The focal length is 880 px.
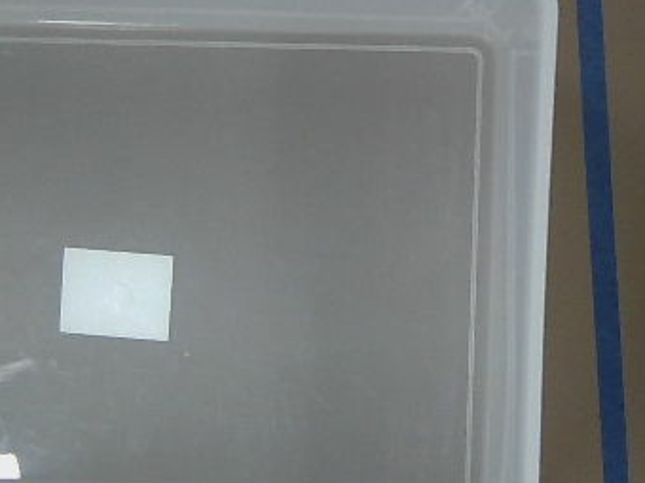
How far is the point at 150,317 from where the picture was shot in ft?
1.199

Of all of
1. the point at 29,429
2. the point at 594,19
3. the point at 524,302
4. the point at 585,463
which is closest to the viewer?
the point at 524,302

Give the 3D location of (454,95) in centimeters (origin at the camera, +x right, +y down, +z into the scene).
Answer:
(5.2, -5.7, 34.0)

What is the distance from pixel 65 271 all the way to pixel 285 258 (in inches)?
3.52

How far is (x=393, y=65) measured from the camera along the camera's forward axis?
0.342 metres

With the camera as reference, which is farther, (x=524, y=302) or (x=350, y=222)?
(x=350, y=222)

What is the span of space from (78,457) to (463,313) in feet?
0.548

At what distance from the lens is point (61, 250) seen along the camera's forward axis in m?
0.369

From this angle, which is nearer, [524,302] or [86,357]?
[524,302]

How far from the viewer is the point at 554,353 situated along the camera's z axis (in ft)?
1.147

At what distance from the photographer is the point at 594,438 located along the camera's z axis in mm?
352

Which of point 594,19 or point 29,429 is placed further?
point 29,429

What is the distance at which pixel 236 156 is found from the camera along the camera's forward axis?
35.5 cm

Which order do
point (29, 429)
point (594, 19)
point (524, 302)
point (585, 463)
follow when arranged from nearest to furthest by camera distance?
point (524, 302) → point (594, 19) → point (585, 463) → point (29, 429)

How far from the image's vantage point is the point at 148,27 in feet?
1.155

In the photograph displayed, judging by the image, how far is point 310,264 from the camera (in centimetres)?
35.6

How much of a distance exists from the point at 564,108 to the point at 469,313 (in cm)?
8.9

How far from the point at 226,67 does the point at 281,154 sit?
41mm

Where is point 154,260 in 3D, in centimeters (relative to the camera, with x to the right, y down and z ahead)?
(-6.7, 0.7, 36.3)

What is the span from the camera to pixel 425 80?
0.341 m

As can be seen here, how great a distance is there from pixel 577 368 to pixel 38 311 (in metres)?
0.218

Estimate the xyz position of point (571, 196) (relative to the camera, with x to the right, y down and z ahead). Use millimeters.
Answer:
(98, -18, 341)

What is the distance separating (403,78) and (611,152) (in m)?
0.087
